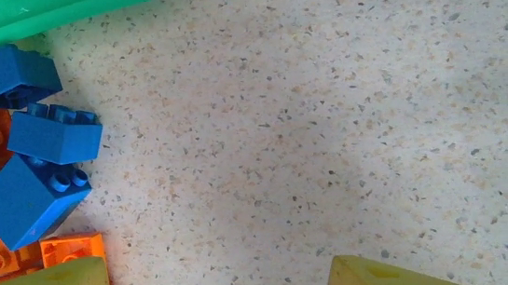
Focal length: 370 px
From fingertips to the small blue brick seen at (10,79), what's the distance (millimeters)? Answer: approx. 141 millimetres
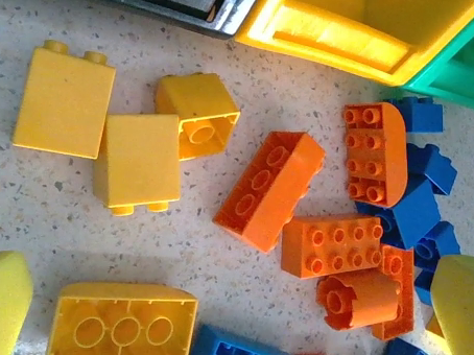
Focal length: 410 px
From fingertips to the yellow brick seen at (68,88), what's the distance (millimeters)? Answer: approx. 102 millimetres
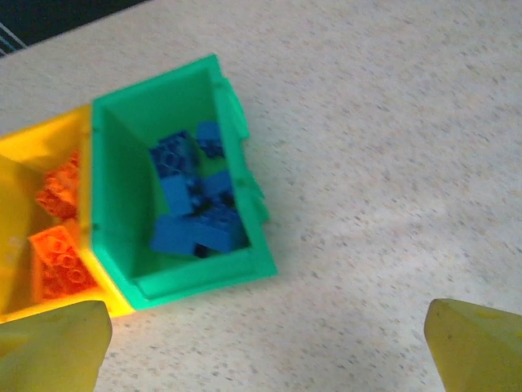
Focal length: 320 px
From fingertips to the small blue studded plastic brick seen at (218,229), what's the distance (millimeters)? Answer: approx. 153 millimetres
